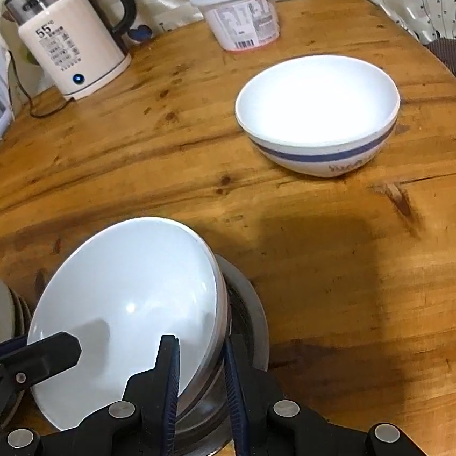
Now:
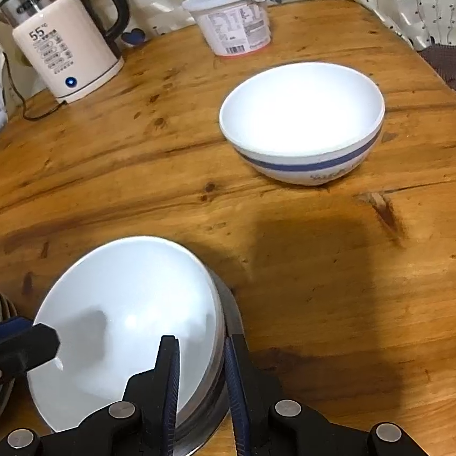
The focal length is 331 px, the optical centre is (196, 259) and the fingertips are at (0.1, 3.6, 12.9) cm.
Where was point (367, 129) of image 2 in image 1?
[384, 120]
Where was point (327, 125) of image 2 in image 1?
[342, 115]
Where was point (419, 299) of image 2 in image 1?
[437, 289]
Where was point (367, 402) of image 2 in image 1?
[388, 393]
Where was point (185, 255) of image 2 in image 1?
[191, 238]
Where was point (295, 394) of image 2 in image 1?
[317, 386]
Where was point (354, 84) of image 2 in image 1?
[368, 75]
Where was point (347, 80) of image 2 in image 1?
[360, 72]
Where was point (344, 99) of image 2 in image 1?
[359, 90]
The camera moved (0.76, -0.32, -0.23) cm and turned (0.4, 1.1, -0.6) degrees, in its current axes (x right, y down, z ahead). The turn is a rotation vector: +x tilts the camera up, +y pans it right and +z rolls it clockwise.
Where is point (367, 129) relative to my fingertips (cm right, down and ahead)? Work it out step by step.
In image 1: (384, 120)
Lens distortion: too large to triangulate
Depth by eye ≈ 15.9 cm
Right of the camera ≈ 9.7 cm
Down from the camera ≈ -7.3 cm
Offset = (right, down, depth) - fingertips = (9.7, -7.3, 15.9) - (0.1, 3.6, 12.9) = (9.6, -10.9, 3.0) cm
Between the fingers? no
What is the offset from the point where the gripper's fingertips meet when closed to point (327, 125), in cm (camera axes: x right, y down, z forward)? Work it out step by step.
In image 1: (342, 115)
Lens distortion: too large to triangulate
Depth by eye ≈ 22.2 cm
Right of the camera ≈ 9.9 cm
Down from the camera ≈ -10.2 cm
Offset = (right, down, depth) - fingertips = (9.9, -10.2, 22.2) - (0.1, 3.6, 12.9) = (9.8, -13.8, 9.3) cm
Between the fingers? no
